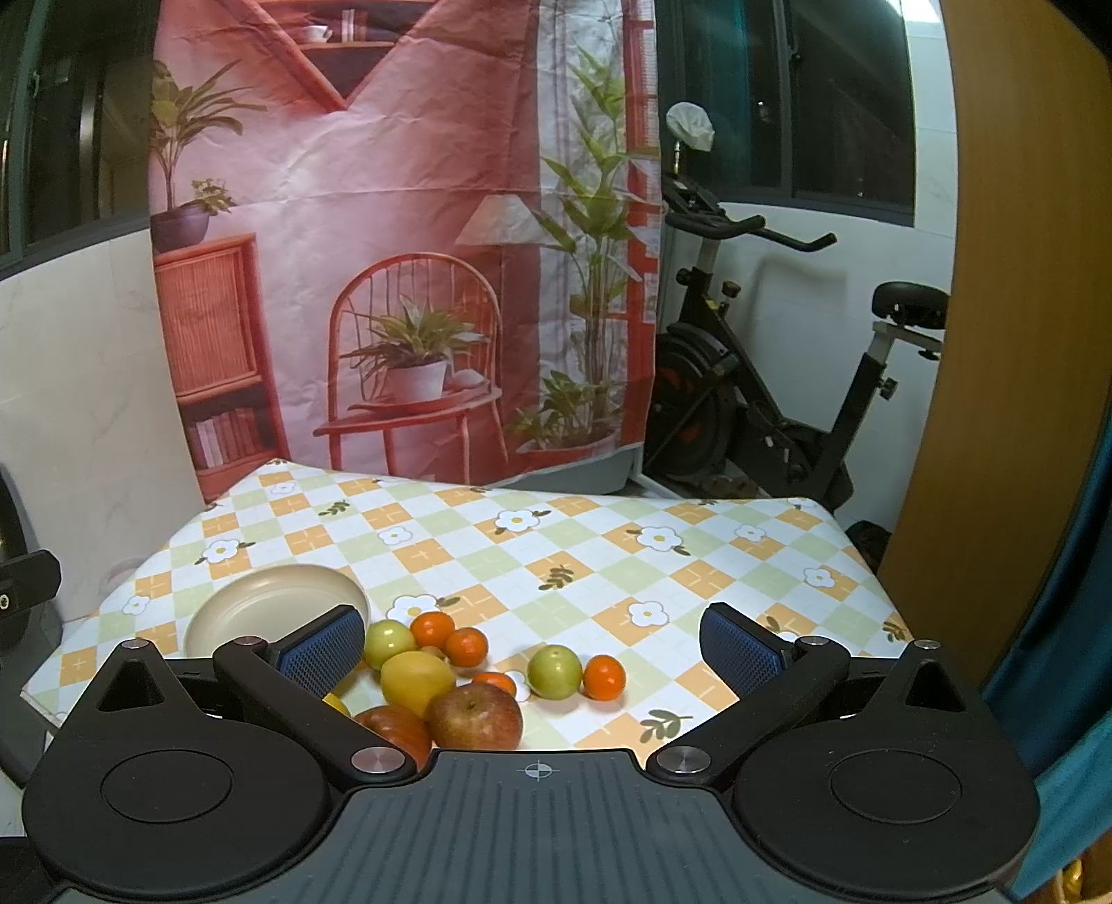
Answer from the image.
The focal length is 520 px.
- If you kept only the pixel columns with index below width / 2, would the cream plate seen at (x=268, y=603) still be visible?
- yes
- Would a gripper entering from the right border of the photo reach the cream plate seen at (x=268, y=603) sooner than one entering from the left border?
- no
